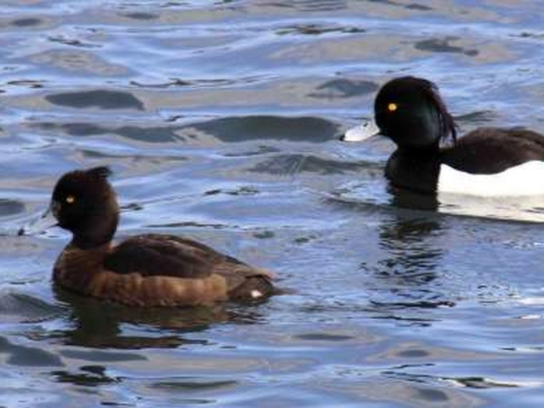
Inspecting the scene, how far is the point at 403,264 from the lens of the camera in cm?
1348

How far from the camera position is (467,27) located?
66.8 ft

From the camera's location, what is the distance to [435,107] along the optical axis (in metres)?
16.0

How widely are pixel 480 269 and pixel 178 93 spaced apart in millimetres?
5852

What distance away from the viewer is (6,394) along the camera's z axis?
1122cm

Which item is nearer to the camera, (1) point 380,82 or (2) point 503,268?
(2) point 503,268

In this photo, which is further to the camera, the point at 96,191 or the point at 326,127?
the point at 326,127

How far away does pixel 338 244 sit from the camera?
13952 mm

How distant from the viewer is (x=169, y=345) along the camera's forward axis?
1201 centimetres

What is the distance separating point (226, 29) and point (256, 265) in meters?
7.27

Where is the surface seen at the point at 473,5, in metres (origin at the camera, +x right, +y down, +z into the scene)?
(1.90, -1.87, 21.04)

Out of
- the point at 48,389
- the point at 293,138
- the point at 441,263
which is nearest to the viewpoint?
the point at 48,389

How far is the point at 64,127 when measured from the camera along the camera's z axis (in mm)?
17569

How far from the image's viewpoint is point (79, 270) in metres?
12.9

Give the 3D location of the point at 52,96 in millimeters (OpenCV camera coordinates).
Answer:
(-1813, -885, 18445)

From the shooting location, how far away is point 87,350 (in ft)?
39.3

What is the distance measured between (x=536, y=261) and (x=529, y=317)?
3.69ft

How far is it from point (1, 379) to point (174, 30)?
30.5 feet

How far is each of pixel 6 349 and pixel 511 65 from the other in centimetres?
820

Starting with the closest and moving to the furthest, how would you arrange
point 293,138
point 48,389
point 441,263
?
point 48,389
point 441,263
point 293,138

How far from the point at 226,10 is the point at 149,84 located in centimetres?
235

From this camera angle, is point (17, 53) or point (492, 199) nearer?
point (492, 199)

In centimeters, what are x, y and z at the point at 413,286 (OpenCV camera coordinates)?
(82, 48, 1291)
